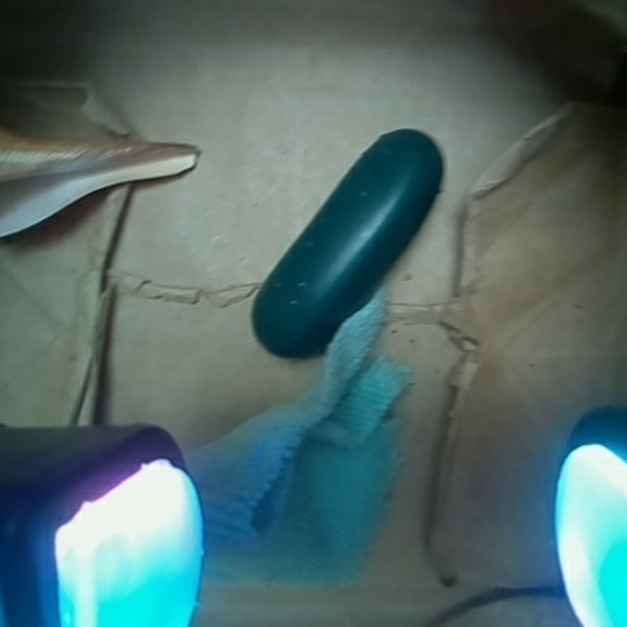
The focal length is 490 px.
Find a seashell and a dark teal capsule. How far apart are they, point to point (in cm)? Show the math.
Seashell: pixel (36, 173), depth ≈ 12.3 cm
Dark teal capsule: pixel (350, 239), depth ≈ 12.6 cm
Difference across the image ≈ 8.4 cm
Depth difference = 12.6 − 12.3 = 0.3 cm
Straight-line distance = √(difference across the image² + depth difference²) = √(8.4² + 0.3²) = 8.4 cm
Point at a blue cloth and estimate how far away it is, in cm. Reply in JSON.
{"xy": [328, 465], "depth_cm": 13.4}
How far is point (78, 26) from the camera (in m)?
0.133
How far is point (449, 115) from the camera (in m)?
0.144
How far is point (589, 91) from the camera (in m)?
0.141
